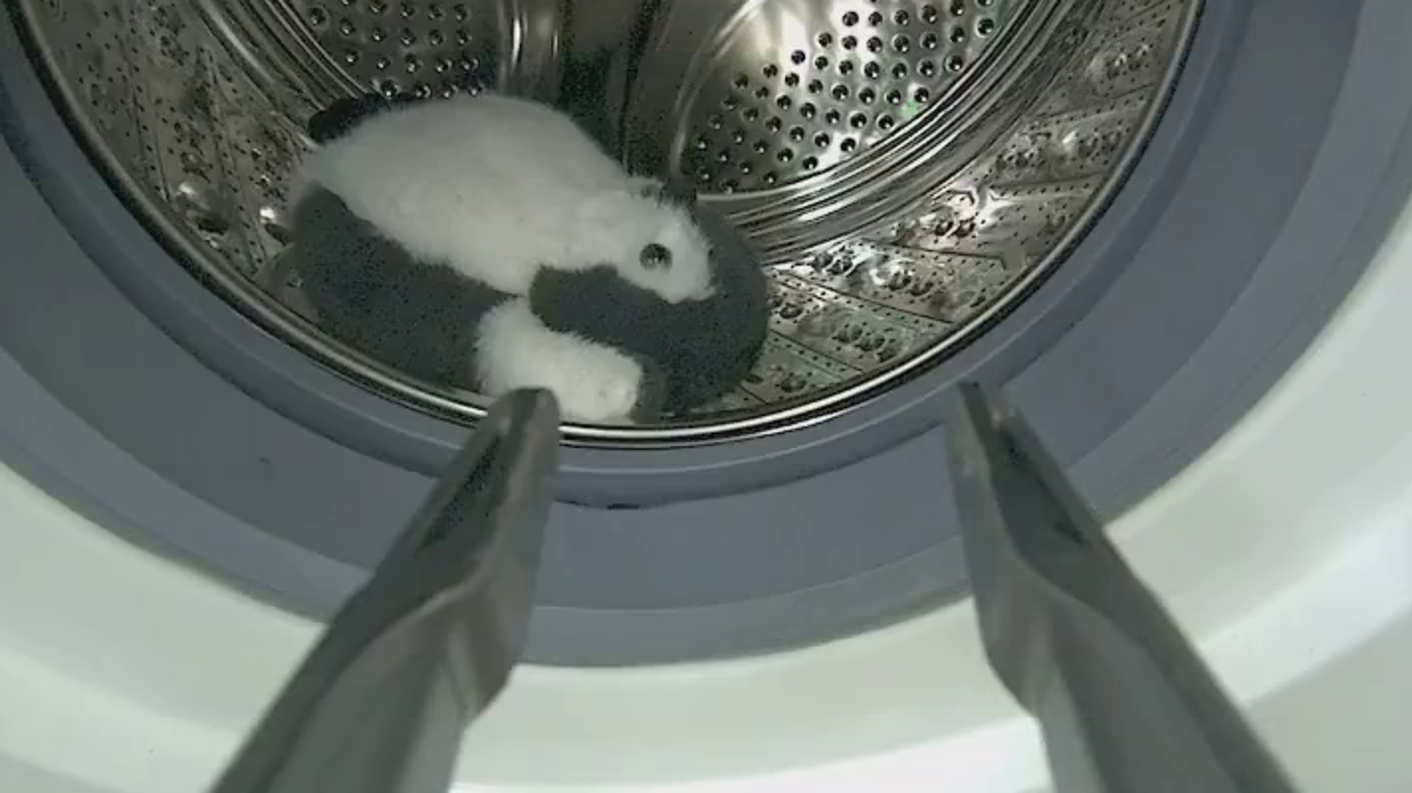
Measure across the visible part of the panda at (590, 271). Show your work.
Real size ≈ 20.7 cm
Edge pixels: (286, 193), (768, 317)
Size in the image = √((768 - 286)² + (317 - 193)²) = 498 px
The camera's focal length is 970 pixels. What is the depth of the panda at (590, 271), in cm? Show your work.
Distance = focal length · real size / size in the image = 970 · 20.7 / 498 = 40.3 cm
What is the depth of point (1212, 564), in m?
0.275
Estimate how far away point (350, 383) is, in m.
0.324
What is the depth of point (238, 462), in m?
0.263
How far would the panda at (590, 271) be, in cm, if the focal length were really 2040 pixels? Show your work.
Distance = focal length · real size / size in the image = 2040 · 20.7 / 498 = 84.8 cm
